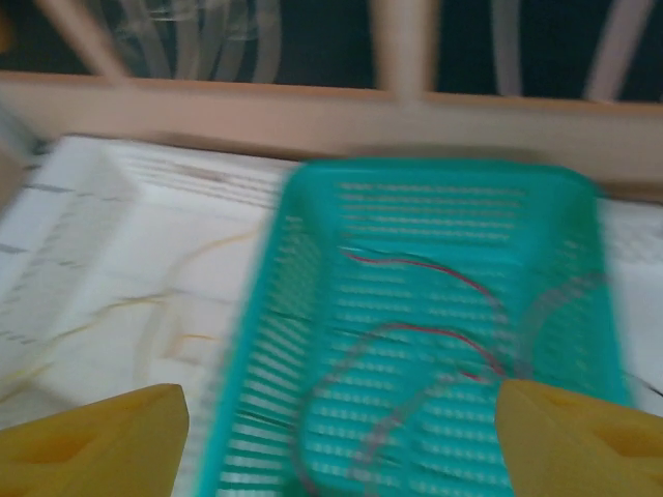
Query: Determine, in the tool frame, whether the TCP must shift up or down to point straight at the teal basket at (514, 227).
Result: Down.
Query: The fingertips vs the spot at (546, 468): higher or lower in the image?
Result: Higher.
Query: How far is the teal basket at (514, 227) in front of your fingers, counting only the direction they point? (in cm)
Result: Roughly 28.1 centimetres.
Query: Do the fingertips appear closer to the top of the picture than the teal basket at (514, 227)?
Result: No.
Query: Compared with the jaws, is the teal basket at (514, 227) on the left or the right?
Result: Right.
